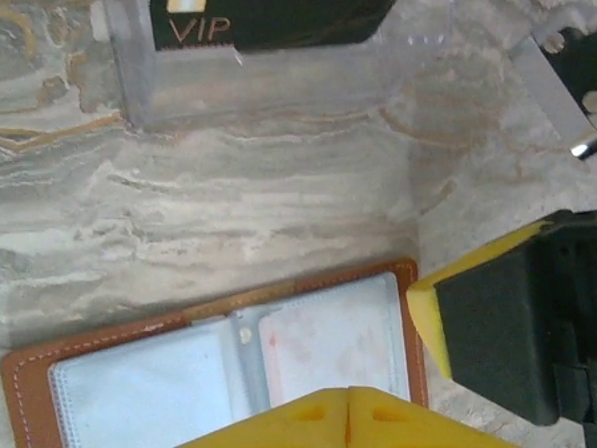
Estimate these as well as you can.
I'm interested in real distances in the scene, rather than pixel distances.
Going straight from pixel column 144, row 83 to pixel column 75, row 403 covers 4.3 inches.
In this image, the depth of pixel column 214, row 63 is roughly 7.4 inches.
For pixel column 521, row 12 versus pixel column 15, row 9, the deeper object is pixel column 521, row 12.
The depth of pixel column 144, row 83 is 7.1 inches.
